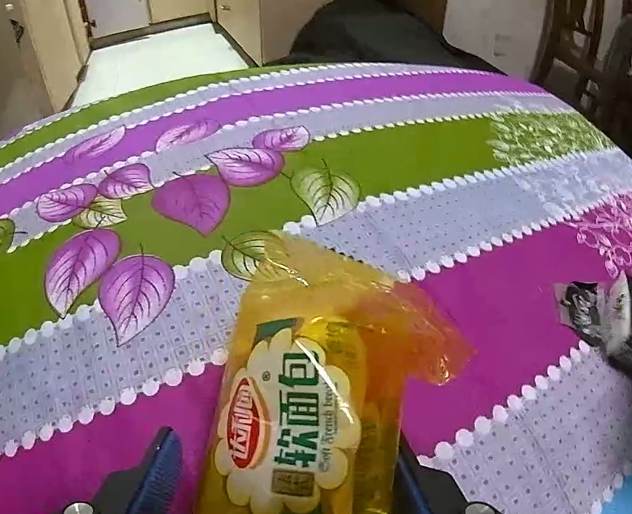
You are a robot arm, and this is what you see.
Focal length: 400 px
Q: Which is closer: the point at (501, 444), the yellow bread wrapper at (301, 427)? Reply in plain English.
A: The yellow bread wrapper at (301, 427) is in front.
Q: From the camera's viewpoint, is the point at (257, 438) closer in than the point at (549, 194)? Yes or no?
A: Yes
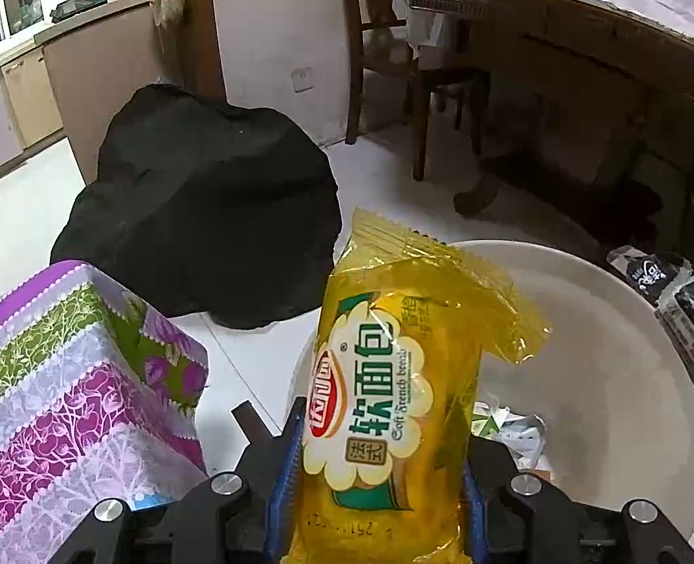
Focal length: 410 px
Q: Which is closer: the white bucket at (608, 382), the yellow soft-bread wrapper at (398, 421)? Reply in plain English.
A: The yellow soft-bread wrapper is in front.
